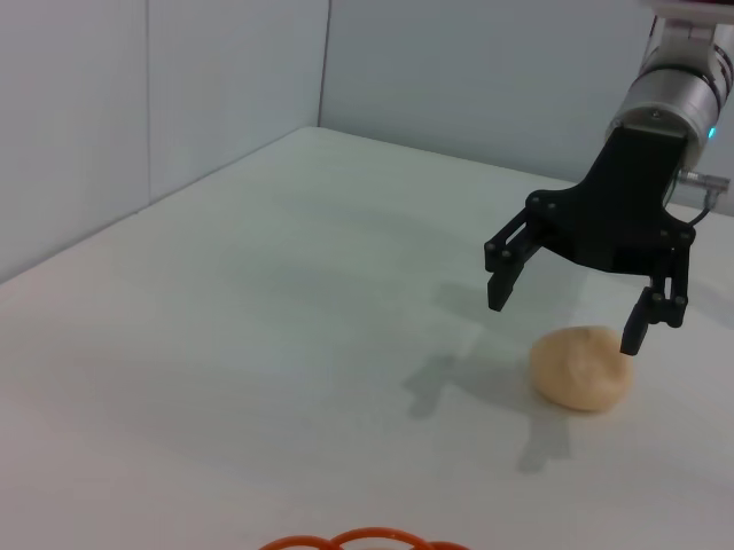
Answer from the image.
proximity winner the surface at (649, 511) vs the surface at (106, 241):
The surface at (649, 511).
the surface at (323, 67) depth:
951 millimeters.
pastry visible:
True.
